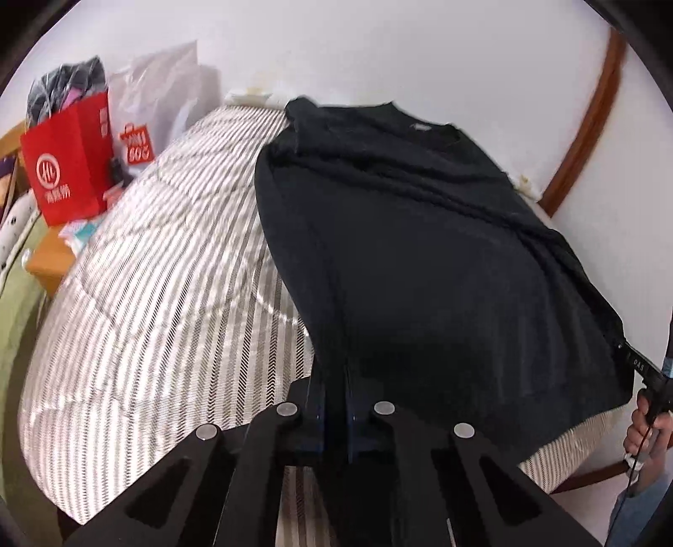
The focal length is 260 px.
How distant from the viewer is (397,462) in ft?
0.18

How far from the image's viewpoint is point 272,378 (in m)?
0.14

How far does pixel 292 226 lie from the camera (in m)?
0.18

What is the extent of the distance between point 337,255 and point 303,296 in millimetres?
54

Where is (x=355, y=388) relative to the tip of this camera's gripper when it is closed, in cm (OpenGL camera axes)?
(0.8, 0.1, 4.2)

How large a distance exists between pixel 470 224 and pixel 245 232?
254 millimetres

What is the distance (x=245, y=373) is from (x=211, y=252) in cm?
9.6

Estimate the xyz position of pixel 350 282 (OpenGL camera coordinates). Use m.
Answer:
(0.011, 0.007, -0.178)

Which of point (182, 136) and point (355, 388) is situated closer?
point (355, 388)

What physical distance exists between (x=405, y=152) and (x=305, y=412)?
35.5cm

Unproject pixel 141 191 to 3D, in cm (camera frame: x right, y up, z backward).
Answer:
(-20.0, 10.6, -20.1)

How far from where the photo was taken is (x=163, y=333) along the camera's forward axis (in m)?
0.13

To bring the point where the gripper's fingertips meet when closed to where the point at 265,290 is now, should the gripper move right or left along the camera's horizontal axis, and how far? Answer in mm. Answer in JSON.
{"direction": "left", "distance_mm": 45}

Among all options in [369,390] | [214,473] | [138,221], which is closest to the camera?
[214,473]

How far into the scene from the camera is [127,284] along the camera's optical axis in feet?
0.46

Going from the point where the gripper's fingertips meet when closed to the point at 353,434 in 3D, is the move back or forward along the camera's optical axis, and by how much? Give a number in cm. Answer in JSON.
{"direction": "back", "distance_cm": 6.1}

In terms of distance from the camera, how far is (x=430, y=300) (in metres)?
0.19

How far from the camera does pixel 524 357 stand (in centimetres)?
17.4

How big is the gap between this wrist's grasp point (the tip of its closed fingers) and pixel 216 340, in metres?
0.07

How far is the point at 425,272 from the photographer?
0.20 m

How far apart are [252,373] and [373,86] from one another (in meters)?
0.57

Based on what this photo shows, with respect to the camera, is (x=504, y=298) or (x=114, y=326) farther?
(x=504, y=298)

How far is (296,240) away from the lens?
177 millimetres

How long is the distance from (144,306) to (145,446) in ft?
0.29

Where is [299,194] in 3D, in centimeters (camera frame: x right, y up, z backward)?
(-3.0, 8.8, -22.1)

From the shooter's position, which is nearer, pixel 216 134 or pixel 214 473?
pixel 214 473

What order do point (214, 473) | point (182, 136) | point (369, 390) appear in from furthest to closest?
point (182, 136)
point (369, 390)
point (214, 473)
